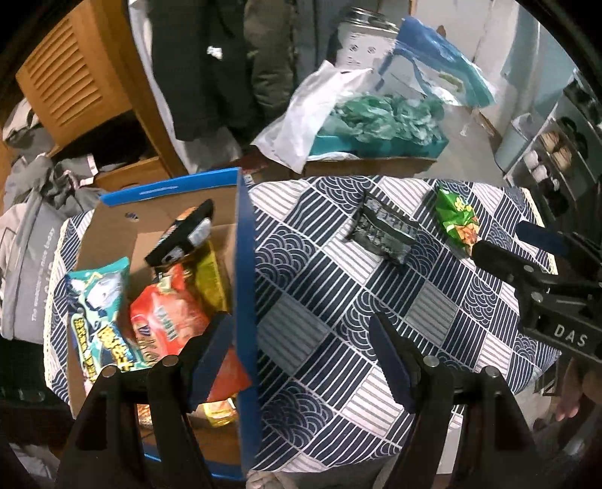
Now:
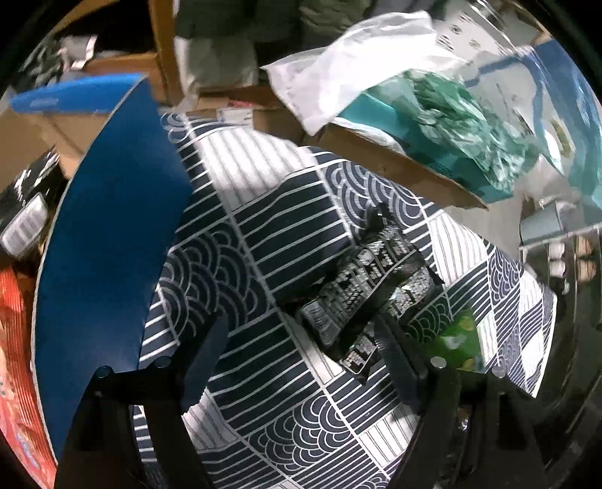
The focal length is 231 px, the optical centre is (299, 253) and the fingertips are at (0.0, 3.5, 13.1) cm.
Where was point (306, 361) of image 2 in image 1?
[346, 272]
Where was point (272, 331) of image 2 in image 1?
[322, 260]
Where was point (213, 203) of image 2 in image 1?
[270, 220]
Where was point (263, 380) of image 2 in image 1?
[328, 287]
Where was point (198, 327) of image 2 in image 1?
[287, 274]
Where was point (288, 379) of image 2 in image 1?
[341, 284]
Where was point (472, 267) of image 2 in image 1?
[423, 198]
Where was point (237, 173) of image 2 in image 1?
[275, 203]
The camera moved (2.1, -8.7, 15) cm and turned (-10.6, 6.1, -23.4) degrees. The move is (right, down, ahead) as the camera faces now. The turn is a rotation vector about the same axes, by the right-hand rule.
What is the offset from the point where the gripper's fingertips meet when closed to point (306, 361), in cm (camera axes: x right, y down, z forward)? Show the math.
Same point in image 1: (346, 272)
Lens distortion: small
Corrected for the turn = (346, 272) rotated by (10.6, -6.1, 23.4) degrees = (319, 242)
Parallax in y = 242 - 361 = -119 px
Pixels from centre = 242 - 253 = -11 px
Depth = (focal length · move down - pixels from centre · move ahead) / parallax = (231 · (-8.7) - (-11) · 15) / (-119) = (-2009.7 - (-165)) / (-119) = -1844.7 / (-119) = 15.5 cm
Right of the camera ≈ 0.5 cm
Down from the camera ≈ 7.9 cm
From the fingertips = (right, down, depth) - fingertips = (0.5, 7.9, 15.5) - (0.0, 3.5, 13.1) = (0.5, 4.4, 2.4) cm
Would closing now pinch that exact spot? no
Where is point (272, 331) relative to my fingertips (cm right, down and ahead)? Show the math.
Same point in image 1: (322, 260)
Lens distortion: small
Corrected for the turn = (322, 260) rotated by (10.6, -6.1, 23.4) degrees = (302, 222)
Parallax in y = 222 - 331 = -109 px
Pixels from centre = 222 - 253 = -31 px
Depth = (focal length · move down - pixels from centre · move ahead) / parallax = (231 · (-8.7) - (-31) · 15) / (-109) = (-2009.7 - (-465)) / (-109) = -1544.7 / (-109) = 14.2 cm
Right of the camera ≈ -1.7 cm
Down from the camera ≈ 5.0 cm
From the fingertips = (right, down, depth) - fingertips = (-1.7, 5.0, 14.2) - (0.0, 3.5, 13.1) = (-1.7, 1.5, 1.1) cm
Would closing now pinch that exact spot? maybe
